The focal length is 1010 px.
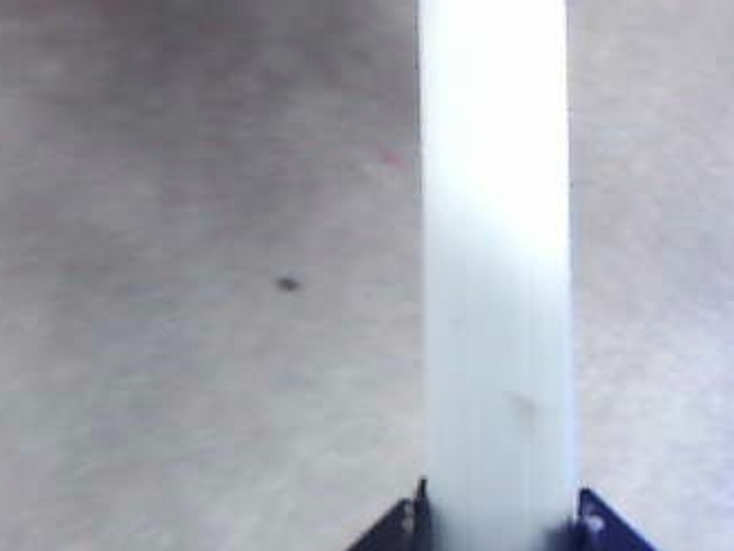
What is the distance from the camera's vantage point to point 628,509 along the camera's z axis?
0.839 feet

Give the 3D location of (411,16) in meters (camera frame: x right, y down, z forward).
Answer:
(0.012, -0.067, 0.266)

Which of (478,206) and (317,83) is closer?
(478,206)

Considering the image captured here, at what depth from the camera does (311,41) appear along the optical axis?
271 millimetres

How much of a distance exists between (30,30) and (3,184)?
0.136 ft

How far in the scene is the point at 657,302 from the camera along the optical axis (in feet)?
0.834

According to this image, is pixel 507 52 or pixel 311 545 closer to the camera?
pixel 507 52

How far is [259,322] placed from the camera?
0.902 ft

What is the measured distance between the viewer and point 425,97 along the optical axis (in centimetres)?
12.0

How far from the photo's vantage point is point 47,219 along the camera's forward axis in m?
0.287

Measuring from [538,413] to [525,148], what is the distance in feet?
0.099

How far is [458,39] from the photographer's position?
0.116 metres

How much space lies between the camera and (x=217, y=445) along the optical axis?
278 millimetres

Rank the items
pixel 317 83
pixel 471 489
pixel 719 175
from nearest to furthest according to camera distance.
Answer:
pixel 471 489 < pixel 719 175 < pixel 317 83

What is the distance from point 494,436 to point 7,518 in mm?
216

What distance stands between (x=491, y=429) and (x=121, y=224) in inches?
7.50

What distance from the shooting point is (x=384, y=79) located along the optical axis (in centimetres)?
26.7

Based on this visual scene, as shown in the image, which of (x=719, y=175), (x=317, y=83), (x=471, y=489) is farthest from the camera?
(x=317, y=83)

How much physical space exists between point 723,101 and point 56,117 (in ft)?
0.575

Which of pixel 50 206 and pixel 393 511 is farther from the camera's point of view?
pixel 50 206

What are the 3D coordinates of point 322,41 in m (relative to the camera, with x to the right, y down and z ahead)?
(-0.011, -0.061, 0.271)

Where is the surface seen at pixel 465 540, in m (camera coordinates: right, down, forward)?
(0.011, 0.030, 0.112)

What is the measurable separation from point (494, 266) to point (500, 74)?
2.2 centimetres
